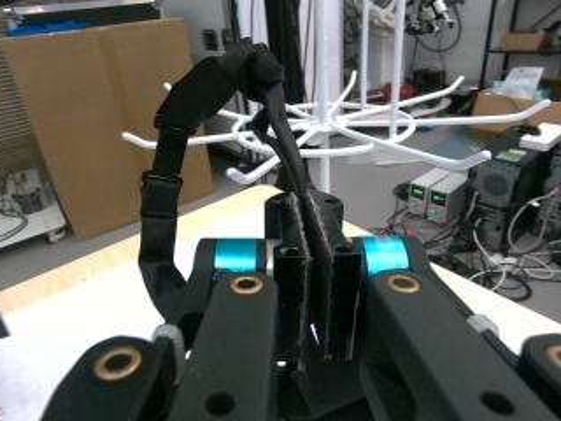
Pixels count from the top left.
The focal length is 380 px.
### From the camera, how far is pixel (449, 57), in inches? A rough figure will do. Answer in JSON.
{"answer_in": 122}

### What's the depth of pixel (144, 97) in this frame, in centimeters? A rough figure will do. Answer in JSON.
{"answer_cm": 174}

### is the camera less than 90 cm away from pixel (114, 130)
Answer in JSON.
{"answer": false}

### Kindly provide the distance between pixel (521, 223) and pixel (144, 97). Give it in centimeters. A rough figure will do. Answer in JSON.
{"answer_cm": 167}

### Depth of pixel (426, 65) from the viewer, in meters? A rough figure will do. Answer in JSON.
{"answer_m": 3.25}

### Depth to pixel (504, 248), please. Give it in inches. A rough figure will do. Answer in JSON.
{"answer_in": 58}

